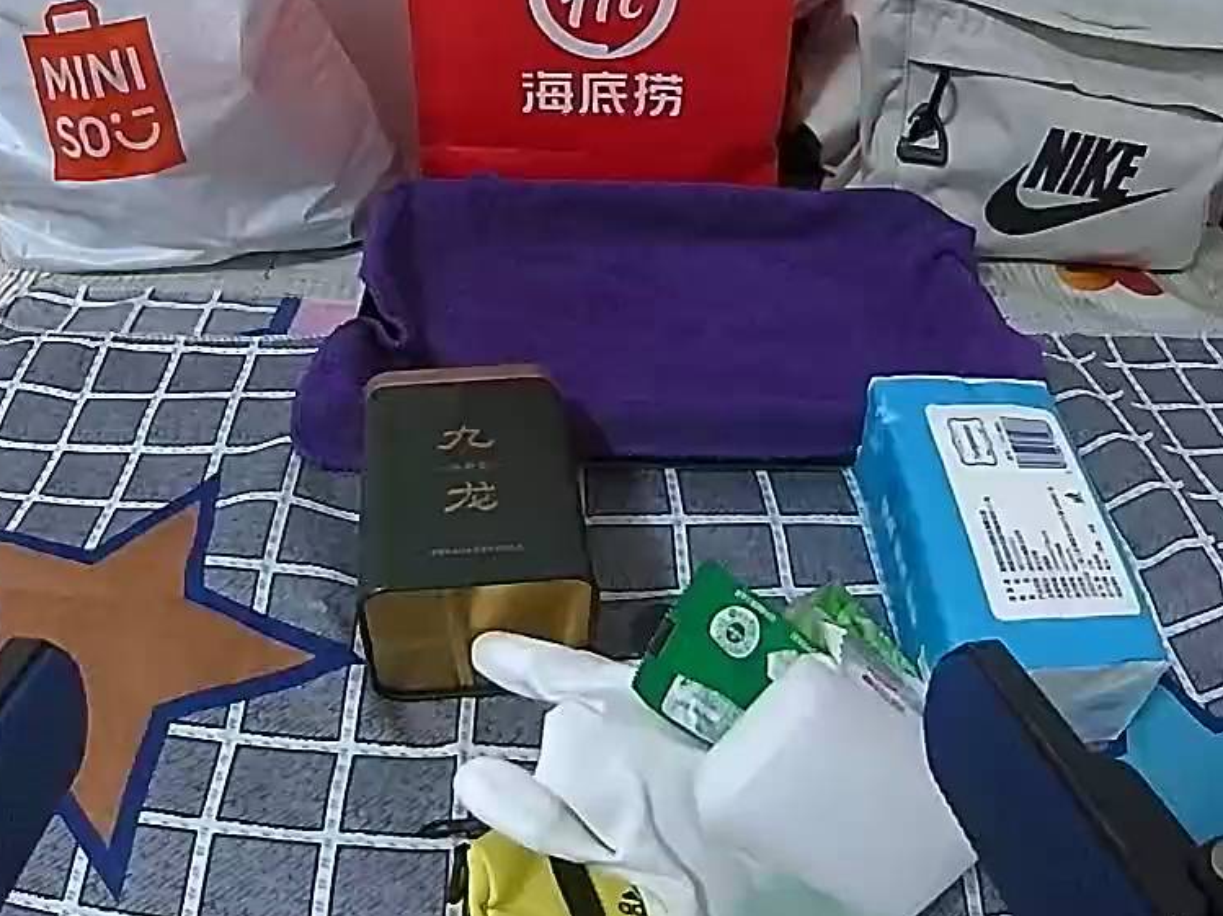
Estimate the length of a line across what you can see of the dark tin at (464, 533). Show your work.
True span ≈ 7.7 cm
Edge pixels: (362, 536), (587, 531)
Span in pixels = √((587 - 362)² + (536 - 531)²) = 225 px
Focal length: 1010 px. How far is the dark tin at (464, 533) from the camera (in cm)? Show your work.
Distance = focal length · true span / span in pixels = 1010 · 7.7 / 225 = 34.6 cm
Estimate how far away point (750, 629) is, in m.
0.303
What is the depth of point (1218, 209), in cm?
73.9
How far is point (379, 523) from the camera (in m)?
0.342
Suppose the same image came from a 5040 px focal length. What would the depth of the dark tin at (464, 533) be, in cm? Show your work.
Distance = focal length · true span / span in pixels = 5040 · 7.7 / 225 = 172.5 cm
